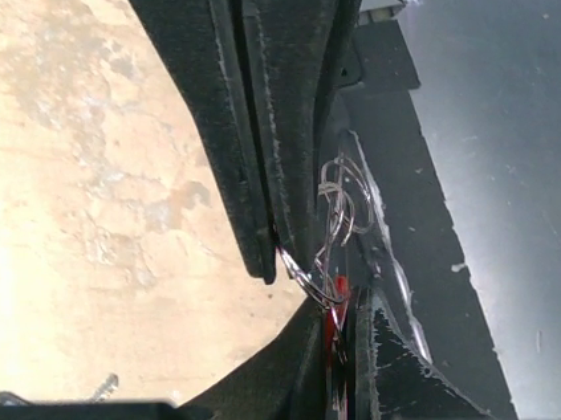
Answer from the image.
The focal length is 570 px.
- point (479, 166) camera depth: 41 centimetres.
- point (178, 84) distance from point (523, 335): 35 centimetres.
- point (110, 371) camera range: 39 centimetres.
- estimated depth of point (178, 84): 9 centimetres.
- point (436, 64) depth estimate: 44 centimetres.
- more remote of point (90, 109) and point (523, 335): Point (90, 109).
